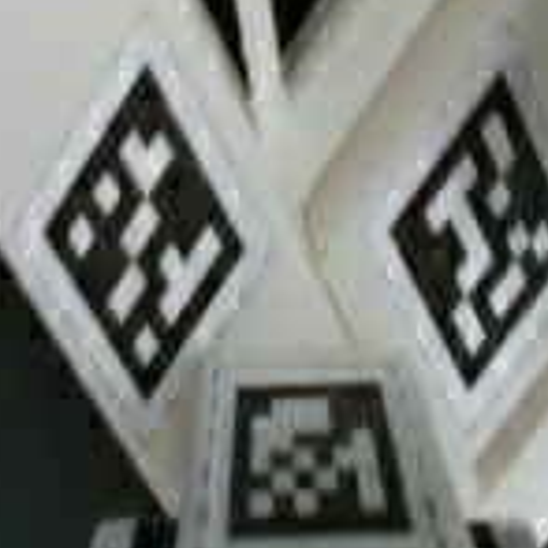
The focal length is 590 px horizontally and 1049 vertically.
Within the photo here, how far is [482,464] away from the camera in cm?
18.4

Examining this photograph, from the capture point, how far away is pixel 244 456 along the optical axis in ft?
0.223

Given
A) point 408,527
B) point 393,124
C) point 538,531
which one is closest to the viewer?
point 408,527

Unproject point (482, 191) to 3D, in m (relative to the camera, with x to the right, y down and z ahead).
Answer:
(0.030, -0.007, 0.085)

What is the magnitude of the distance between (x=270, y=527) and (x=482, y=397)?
4.4 centimetres

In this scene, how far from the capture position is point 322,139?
90mm

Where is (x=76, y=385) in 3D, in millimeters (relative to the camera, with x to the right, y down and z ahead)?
(-65, 21, 194)

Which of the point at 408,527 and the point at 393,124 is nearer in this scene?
the point at 408,527

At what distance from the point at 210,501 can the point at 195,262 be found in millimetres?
25

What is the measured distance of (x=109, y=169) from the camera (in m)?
0.080

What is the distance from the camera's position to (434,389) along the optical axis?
9.0cm

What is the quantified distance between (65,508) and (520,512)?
0.147 m

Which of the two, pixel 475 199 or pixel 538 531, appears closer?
pixel 475 199

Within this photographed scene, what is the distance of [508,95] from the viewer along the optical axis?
0.082 metres

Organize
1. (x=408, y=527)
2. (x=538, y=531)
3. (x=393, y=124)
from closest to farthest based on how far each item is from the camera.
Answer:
(x=408, y=527)
(x=393, y=124)
(x=538, y=531)

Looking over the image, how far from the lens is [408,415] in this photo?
0.238ft

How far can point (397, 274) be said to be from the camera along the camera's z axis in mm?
86

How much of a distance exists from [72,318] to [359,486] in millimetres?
44

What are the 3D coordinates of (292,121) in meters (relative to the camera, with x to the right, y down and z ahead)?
(0.003, -0.013, 0.089)

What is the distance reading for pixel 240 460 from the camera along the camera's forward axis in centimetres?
6.7

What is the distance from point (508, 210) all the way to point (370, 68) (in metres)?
0.023

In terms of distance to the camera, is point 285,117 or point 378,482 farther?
point 285,117
